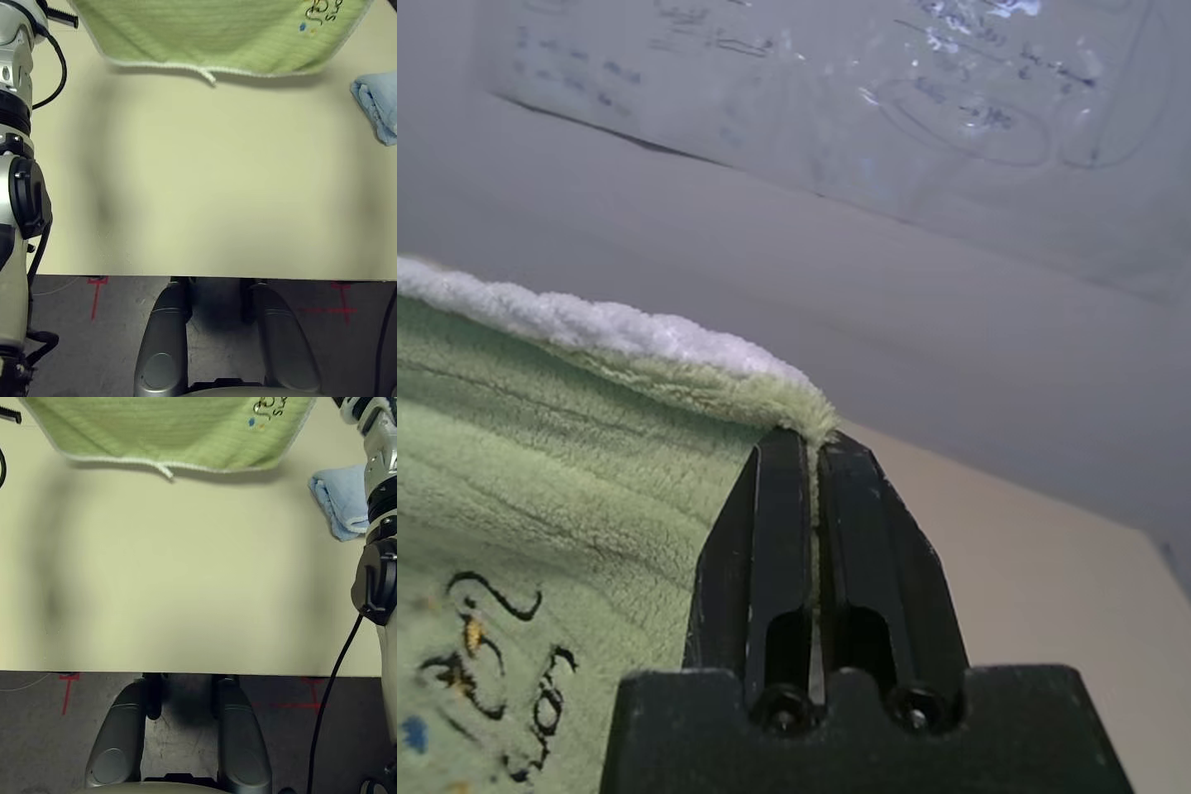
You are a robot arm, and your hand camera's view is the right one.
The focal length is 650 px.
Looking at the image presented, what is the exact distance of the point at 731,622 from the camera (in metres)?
0.08

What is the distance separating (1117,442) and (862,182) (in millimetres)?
642

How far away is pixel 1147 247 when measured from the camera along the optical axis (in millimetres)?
1093

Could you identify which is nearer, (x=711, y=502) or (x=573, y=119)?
(x=711, y=502)

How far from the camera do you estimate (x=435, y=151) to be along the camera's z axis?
4.197 ft

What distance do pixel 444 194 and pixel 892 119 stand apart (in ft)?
3.02

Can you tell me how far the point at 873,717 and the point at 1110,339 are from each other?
1.21 metres

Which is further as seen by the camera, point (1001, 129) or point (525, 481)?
point (1001, 129)

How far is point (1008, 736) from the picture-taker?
0.06m

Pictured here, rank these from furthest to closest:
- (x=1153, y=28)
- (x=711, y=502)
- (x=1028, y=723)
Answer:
1. (x=1153, y=28)
2. (x=711, y=502)
3. (x=1028, y=723)

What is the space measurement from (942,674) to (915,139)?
1138 millimetres

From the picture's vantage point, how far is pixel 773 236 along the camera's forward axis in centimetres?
119.2

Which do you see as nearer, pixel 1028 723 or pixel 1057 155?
pixel 1028 723

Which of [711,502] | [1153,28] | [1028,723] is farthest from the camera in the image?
[1153,28]

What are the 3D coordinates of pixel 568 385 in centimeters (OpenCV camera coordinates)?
(-5.0, -0.2, 14.2)

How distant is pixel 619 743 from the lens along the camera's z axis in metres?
0.06

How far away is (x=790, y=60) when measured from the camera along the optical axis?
1.10 m

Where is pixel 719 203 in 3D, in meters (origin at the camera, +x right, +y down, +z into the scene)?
(-0.139, -0.356, 1.192)

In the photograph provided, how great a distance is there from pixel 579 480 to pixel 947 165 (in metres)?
1.08

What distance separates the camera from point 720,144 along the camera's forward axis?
3.806ft

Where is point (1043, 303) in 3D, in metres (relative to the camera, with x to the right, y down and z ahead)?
(0.421, -0.158, 1.146)

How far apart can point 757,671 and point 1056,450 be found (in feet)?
4.11

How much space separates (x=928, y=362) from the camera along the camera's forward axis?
121.7 cm
